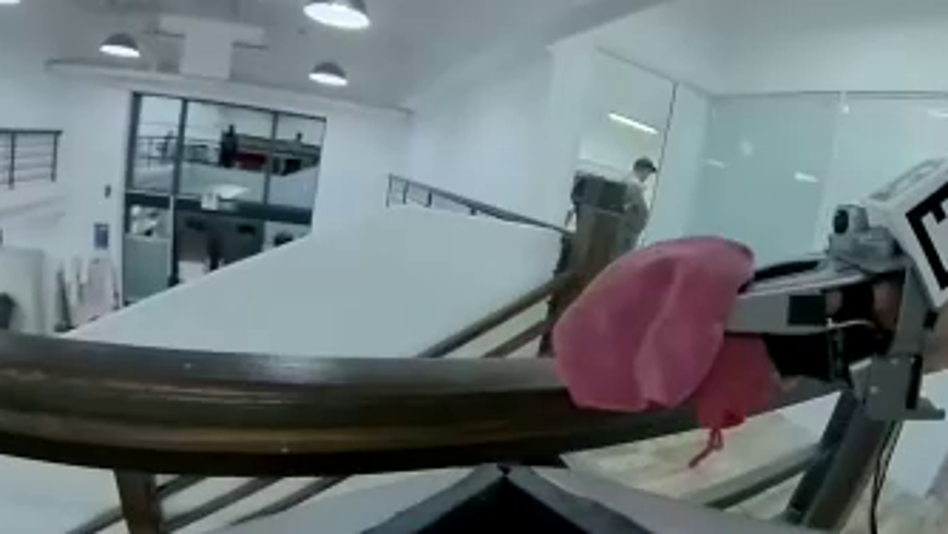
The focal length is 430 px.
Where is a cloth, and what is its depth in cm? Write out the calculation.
Location: (645, 339)
Opposite edges: (560, 371), (741, 335)
Size in the image = sqrt((741 - 560)**2 + (371 - 335)**2) = 185 px
Real size ~ 11.3 cm
Depth = focal length * real size / size in the image = 430 * 11.3 / 185 = 26.3 cm
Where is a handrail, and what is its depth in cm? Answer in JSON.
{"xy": [265, 416], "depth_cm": 25.3}
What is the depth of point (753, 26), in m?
3.264
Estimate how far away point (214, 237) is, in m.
7.161
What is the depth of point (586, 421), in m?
0.354
